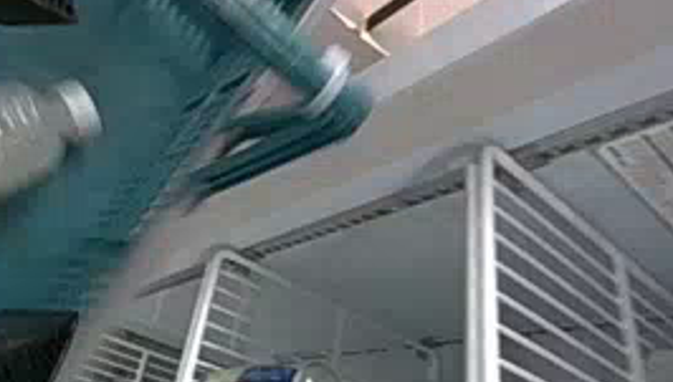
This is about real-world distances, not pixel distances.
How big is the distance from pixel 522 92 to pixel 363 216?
16.7 cm

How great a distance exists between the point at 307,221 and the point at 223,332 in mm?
173

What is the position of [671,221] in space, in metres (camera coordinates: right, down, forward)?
(0.221, 0.019, 0.395)

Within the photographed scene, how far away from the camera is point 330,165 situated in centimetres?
38.4

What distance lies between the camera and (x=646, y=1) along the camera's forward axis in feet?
0.823

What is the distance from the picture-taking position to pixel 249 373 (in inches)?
16.12

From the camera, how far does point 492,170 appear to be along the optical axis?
324 mm

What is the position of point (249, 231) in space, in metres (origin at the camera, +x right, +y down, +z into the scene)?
(-0.078, 0.035, 0.481)

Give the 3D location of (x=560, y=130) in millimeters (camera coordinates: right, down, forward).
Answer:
(125, -35, 326)

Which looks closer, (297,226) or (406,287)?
(297,226)

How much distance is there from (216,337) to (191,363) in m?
0.085

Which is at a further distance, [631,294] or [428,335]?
[428,335]

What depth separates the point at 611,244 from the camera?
1.351 feet

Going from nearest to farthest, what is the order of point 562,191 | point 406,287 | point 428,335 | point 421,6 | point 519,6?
point 519,6 < point 562,191 < point 406,287 < point 428,335 < point 421,6

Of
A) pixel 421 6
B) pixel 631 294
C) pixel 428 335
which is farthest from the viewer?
pixel 421 6

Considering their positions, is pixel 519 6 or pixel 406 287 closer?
pixel 519 6

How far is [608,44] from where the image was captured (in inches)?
10.69

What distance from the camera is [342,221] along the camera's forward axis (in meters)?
0.445

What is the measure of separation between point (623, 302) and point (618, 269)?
0.080ft

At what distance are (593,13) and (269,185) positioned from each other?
24.8 centimetres

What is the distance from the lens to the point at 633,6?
25.4 cm

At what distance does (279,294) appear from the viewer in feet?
1.896

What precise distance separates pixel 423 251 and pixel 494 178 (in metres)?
0.135
